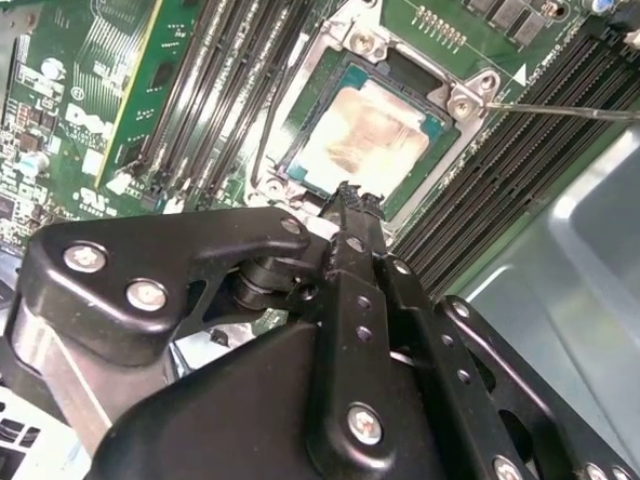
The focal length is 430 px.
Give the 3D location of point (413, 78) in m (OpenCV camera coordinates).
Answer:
(0.036, -0.062, 0.165)

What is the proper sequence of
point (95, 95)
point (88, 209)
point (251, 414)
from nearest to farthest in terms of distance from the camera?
point (251, 414), point (95, 95), point (88, 209)

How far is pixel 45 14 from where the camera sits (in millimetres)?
155

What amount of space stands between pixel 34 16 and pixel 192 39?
49 millimetres

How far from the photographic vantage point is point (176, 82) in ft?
0.54

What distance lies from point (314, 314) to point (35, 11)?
0.426ft

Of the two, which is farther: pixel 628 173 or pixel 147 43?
pixel 628 173

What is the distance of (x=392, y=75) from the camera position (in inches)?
6.45

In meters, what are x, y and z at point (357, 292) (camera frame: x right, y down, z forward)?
(0.008, 0.011, 0.094)

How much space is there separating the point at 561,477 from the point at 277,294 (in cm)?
7.2

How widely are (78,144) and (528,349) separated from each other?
210mm

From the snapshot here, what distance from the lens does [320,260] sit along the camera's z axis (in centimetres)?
11.6

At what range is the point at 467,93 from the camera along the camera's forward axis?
0.17 metres

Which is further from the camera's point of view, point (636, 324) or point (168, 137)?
point (168, 137)

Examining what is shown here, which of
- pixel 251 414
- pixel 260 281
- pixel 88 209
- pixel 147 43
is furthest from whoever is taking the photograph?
pixel 88 209

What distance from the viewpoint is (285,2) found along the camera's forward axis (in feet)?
0.50

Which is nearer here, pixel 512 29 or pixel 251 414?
pixel 251 414

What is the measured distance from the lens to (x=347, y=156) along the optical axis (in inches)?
6.96

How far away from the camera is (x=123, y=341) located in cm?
6.4

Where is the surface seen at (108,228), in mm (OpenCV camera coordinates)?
(-38, -2, 78)

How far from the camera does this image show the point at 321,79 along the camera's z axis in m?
0.17

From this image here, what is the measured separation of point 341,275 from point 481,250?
5.30 inches

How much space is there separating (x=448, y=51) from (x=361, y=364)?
0.437 feet
